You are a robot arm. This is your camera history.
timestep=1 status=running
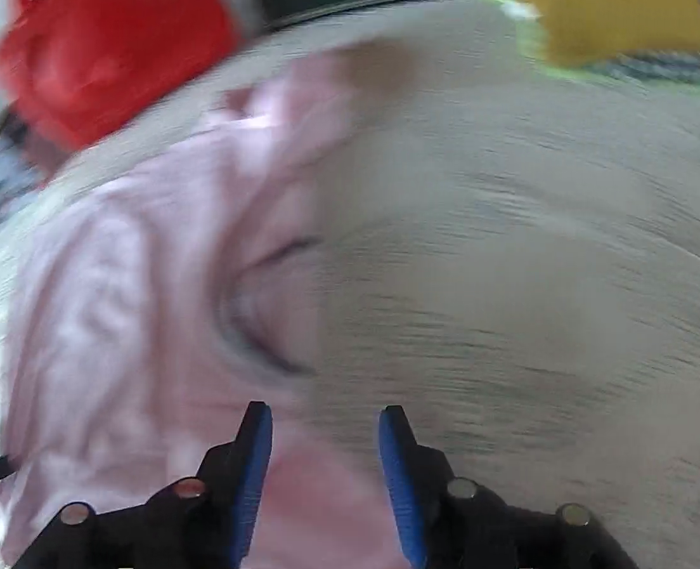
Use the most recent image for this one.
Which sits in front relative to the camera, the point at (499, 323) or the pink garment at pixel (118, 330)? the point at (499, 323)
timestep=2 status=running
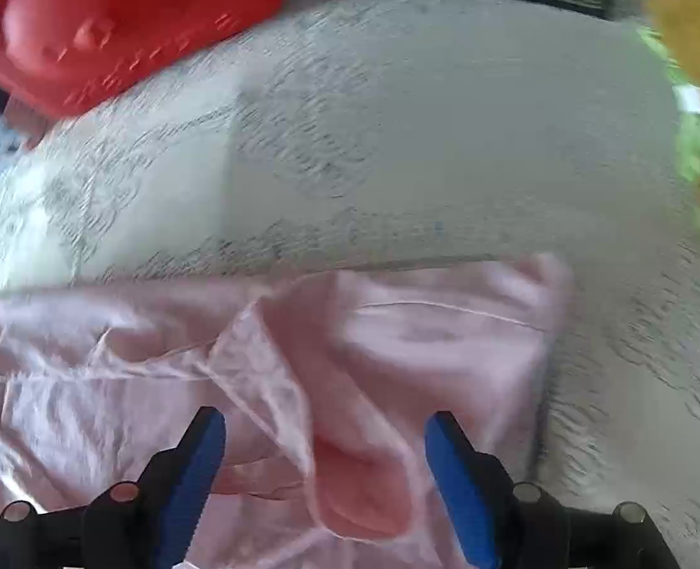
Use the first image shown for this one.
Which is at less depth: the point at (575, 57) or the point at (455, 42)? the point at (575, 57)
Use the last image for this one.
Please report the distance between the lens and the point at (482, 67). around 253 mm
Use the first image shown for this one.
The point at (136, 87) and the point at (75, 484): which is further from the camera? the point at (136, 87)
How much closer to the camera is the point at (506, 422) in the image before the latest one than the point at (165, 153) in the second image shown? 85 mm
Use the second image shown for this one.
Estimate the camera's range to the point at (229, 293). around 236 mm
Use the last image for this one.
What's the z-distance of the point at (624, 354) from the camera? around 175 mm
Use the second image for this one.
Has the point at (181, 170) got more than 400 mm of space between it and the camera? no
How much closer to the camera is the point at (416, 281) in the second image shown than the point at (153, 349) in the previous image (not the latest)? 91 mm
